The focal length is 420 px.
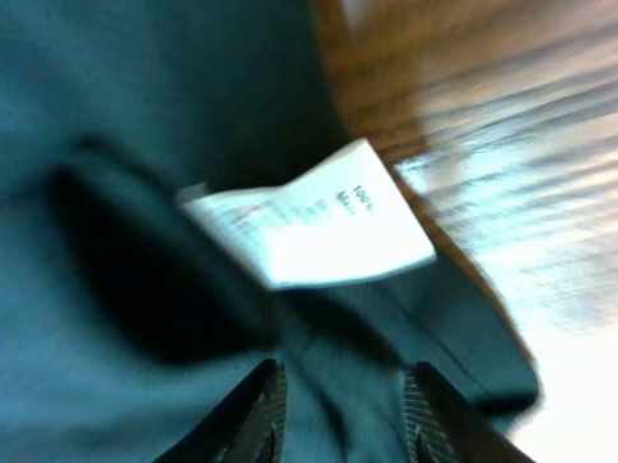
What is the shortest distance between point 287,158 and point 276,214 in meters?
0.01

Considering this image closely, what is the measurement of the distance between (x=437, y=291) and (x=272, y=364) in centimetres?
4.0

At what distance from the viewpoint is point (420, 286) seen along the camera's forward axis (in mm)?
94

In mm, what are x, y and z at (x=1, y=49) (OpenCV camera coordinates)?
(-47, -28, 68)

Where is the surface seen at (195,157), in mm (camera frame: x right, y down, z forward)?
(-20, -13, 78)

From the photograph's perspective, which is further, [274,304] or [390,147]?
[274,304]

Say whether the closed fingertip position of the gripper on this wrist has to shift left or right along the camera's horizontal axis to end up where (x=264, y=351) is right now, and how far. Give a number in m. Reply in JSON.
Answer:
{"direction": "left", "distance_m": 0.019}

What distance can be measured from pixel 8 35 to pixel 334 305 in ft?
0.25

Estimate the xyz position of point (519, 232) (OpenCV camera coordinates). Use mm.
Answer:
(43, 0, 82)

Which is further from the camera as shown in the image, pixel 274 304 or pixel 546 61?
pixel 274 304

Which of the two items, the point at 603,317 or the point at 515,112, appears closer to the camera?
the point at 515,112

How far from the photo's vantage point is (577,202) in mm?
76

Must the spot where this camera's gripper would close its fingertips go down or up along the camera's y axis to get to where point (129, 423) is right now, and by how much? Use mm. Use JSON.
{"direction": "down", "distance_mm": 25}

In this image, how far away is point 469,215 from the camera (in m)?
0.08

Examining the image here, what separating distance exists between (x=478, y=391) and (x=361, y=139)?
0.284 ft

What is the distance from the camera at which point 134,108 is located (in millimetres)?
72

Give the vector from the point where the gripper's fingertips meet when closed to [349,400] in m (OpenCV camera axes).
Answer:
(0.004, 0.014, 0.024)

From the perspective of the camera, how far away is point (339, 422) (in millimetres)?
125

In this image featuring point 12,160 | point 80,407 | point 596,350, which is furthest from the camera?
point 80,407

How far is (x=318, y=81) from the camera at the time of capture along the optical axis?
67 millimetres

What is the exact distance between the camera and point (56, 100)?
73 millimetres

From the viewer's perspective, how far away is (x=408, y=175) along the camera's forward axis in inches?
3.02

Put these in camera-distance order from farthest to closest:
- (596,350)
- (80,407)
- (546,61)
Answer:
(80,407), (596,350), (546,61)

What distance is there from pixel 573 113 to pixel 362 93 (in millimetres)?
35

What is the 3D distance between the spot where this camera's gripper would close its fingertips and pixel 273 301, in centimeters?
2.4

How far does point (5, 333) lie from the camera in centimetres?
11.0

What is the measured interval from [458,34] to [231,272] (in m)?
0.07
